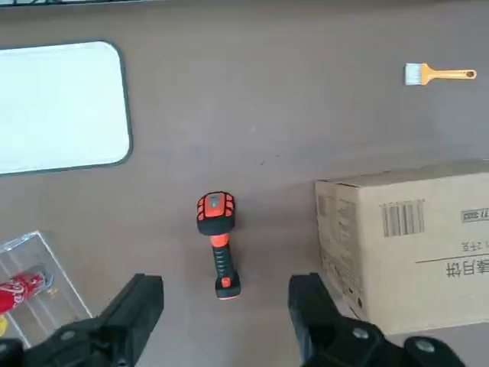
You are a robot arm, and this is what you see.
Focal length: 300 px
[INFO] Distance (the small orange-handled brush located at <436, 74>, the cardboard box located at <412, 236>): 41 centimeters
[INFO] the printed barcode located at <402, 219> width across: 5 centimeters
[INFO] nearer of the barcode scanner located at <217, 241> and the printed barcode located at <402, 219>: the printed barcode
